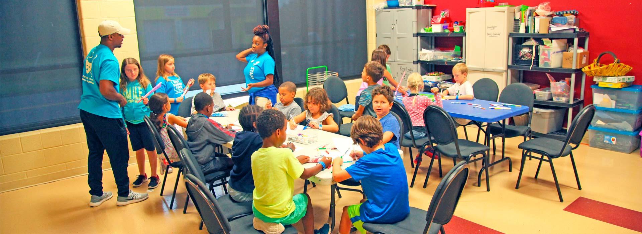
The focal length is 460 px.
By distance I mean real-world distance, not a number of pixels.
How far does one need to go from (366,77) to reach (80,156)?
125 inches

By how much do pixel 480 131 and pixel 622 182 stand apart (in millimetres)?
2249

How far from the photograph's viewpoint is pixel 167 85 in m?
4.67

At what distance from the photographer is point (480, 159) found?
5.01 meters

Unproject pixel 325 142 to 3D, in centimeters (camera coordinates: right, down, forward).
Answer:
(4, 19, 342)

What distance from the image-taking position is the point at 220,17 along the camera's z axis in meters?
5.80

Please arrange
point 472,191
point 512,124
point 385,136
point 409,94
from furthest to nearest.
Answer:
point 512,124 > point 409,94 > point 472,191 > point 385,136

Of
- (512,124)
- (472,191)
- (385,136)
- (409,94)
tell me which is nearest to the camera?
(385,136)

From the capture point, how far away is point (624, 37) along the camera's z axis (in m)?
5.25

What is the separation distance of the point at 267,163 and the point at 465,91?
3.30m

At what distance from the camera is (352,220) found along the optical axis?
2.73m

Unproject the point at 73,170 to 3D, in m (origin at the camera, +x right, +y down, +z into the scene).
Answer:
(-2.66, 0.58, 4.97)

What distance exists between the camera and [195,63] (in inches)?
224

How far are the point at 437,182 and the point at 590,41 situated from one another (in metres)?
2.81

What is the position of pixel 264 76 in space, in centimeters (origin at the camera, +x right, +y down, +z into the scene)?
(-60, -43, 496)

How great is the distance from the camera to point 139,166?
4.62m

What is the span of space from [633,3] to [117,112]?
5447 millimetres

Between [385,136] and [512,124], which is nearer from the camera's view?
[385,136]

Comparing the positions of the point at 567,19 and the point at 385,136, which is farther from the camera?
the point at 567,19

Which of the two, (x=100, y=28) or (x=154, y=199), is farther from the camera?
(x=154, y=199)

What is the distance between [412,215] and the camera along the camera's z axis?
8.66 feet

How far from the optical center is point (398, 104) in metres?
4.24

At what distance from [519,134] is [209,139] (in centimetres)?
310
